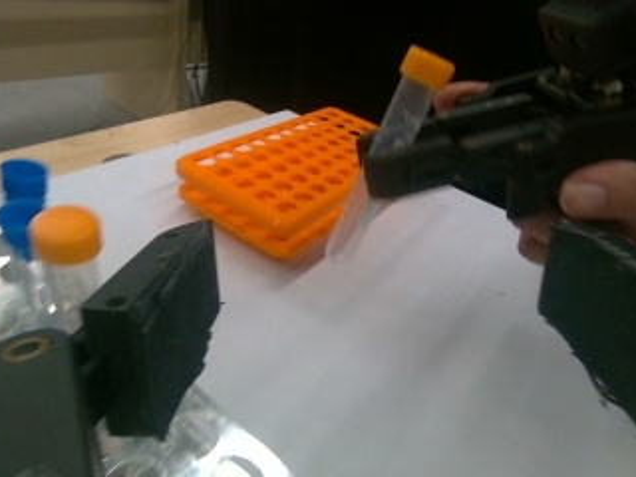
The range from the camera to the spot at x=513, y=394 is 28.9 cm.
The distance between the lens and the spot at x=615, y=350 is 7.5 cm.
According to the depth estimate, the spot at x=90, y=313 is 6.9 cm from the camera.
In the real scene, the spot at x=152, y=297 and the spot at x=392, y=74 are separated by 117.5 cm, point to point.
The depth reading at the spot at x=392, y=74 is 113.7 cm.
